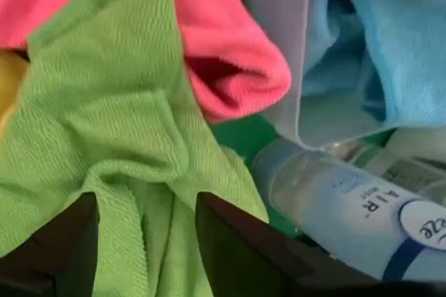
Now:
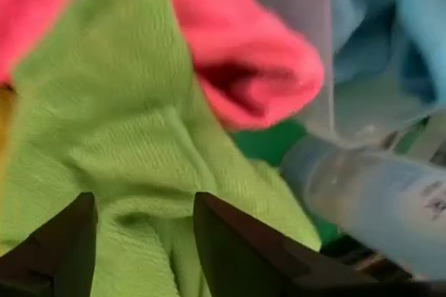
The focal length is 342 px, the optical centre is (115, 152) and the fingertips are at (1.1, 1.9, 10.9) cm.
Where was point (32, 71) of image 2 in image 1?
[46, 40]
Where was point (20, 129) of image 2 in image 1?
[28, 88]
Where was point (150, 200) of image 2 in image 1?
[132, 164]
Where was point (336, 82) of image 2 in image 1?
[305, 92]
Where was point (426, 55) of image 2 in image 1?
[382, 79]
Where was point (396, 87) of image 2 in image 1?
[359, 106]
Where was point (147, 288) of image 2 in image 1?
[118, 239]
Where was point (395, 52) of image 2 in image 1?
[362, 75]
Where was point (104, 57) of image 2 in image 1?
[110, 38]
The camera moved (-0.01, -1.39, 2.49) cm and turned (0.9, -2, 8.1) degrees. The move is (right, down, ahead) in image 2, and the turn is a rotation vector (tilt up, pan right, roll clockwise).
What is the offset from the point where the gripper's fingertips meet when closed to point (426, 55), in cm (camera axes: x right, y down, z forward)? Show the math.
Match in image 1: (382, 79)
Lens distortion: small
Without the rotation = (382, 79) rotated by (-0.9, 2, -8.1) degrees = (387, 44)
Disparity in x = 387 - 426 = -39 px
Pixels from centre = 387 - 115 = 272 px
Depth = (focal length * move right - pixels from centre * move ahead) / disparity = (342 * (-0.01) - 272 * 2.49) / (-39) = (-3.42 - 677.28) / (-39) = -680.7 / (-39) = 17.5 cm
Right of the camera: about 16.1 cm
Down from the camera: about -5.0 cm
From the fingertips = (right, down, depth) - fingertips = (16.1, -5.0, 17.5) - (1.1, 1.9, 10.9) = (15.0, -6.9, 6.6) cm
Is that point where the fingertips would close? no
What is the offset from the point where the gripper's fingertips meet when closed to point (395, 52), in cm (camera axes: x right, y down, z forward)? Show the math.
Match in image 1: (362, 75)
Lens distortion: small
Without the rotation = (362, 75) rotated by (-0.9, 2, -8.1) degrees = (366, 43)
Disparity in x = 366 - 395 = -29 px
Pixels from centre = 366 - 115 = 251 px
Depth = (focal length * move right - pixels from centre * move ahead) / disparity = (342 * (-0.01) - 251 * 2.49) / (-29) = (-3.42 - 624.99) / (-29) = -628.41 / (-29) = 21.7 cm
Right of the camera: about 18.1 cm
Down from the camera: about -6.5 cm
From the fingertips = (right, down, depth) - fingertips = (18.1, -6.5, 21.7) - (1.1, 1.9, 10.9) = (17.0, -8.4, 10.8) cm
Is that point where the fingertips would close? no
